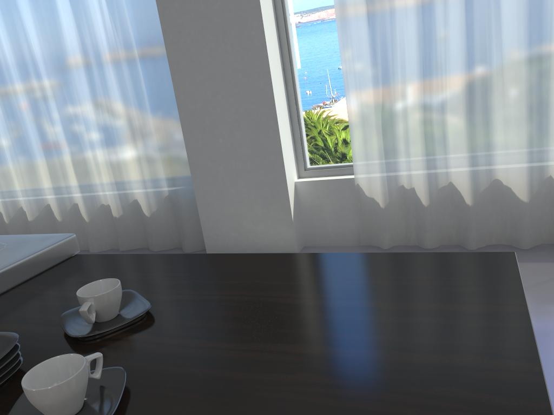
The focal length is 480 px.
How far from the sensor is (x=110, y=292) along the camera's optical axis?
86 cm

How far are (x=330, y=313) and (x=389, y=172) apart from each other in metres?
2.42

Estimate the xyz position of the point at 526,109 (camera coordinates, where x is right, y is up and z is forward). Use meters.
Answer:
(1.40, 0.55, 2.69)

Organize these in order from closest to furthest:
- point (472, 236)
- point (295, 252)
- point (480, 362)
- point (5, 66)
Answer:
point (480, 362), point (472, 236), point (295, 252), point (5, 66)

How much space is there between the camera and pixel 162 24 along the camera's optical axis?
129 inches

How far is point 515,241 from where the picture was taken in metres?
2.96

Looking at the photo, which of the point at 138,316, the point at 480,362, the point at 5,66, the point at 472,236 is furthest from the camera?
the point at 5,66

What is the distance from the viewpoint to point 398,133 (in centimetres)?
306

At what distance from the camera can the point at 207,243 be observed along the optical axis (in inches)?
146

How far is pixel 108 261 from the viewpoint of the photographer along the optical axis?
48.1 inches

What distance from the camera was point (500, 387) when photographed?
560 mm

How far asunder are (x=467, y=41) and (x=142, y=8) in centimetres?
217

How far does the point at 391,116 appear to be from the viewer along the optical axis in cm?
302

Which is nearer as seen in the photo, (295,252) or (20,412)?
(20,412)

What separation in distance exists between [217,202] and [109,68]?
4.34ft

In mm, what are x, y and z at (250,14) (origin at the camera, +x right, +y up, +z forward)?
(-167, 1226, 3050)

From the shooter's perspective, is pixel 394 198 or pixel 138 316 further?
pixel 394 198

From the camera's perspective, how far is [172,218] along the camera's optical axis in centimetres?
390

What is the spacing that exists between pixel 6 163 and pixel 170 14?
2.24 metres

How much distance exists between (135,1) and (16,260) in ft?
8.92

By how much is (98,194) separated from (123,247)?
496mm

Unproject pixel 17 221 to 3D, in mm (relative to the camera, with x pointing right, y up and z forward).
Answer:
(-2430, -129, 4484)

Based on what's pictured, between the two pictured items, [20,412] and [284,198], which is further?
[284,198]
